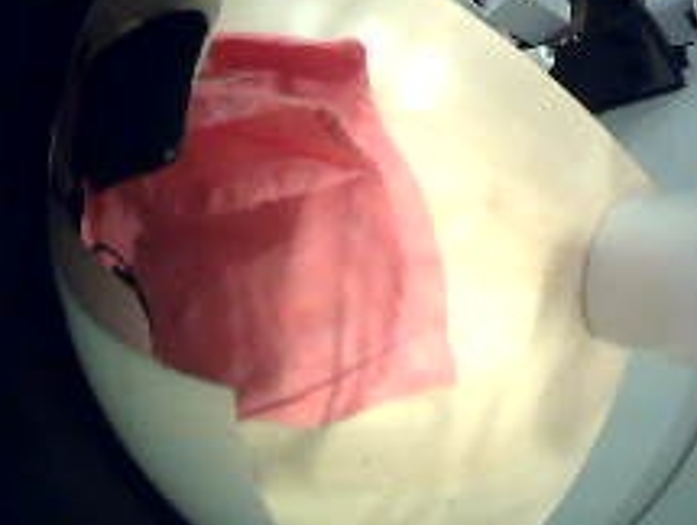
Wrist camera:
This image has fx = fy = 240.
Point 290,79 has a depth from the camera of 4.2 inches.
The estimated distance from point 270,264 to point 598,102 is 47.1 inches.
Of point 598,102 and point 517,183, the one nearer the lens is point 517,183.
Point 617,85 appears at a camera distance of 12.7 inches.
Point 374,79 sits 4.5 inches from the camera.
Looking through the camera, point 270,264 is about 4.8 inches away.
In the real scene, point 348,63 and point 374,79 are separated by 0.9 inches, point to point.
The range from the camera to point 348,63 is 3.9 inches.
